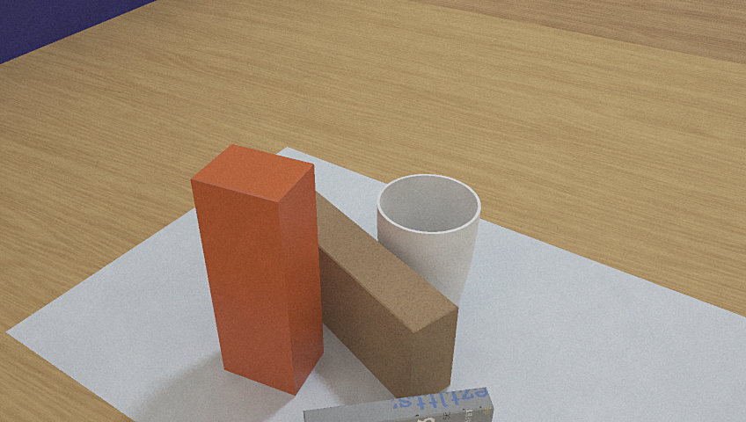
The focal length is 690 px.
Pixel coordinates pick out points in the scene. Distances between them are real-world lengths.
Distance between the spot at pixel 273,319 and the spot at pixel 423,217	15 cm
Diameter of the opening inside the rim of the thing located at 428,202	6 cm
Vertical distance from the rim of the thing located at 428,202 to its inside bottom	8 cm
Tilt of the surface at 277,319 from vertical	0 degrees
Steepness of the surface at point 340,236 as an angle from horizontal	0 degrees
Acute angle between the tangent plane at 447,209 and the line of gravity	3 degrees
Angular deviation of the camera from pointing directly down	54 degrees
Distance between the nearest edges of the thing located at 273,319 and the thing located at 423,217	5 cm
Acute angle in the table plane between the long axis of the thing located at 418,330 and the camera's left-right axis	53 degrees
